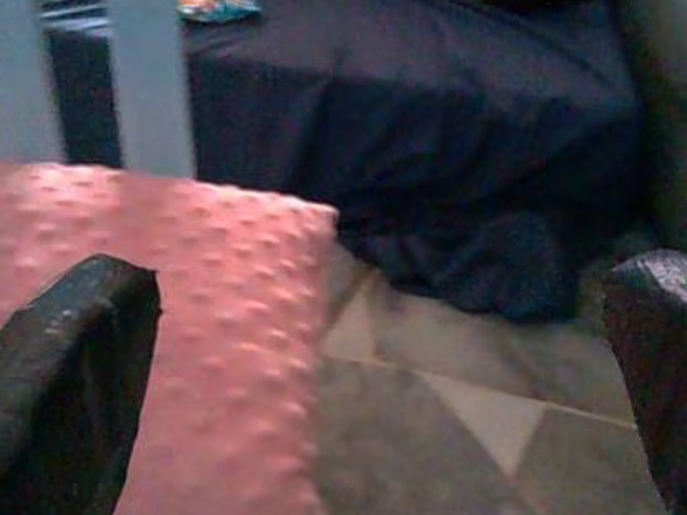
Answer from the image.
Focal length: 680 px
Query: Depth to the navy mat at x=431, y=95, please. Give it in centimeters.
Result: 81.8 cm
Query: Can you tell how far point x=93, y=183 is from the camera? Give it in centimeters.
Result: 40.9 cm
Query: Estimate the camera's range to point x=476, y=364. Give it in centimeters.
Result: 81.1 cm
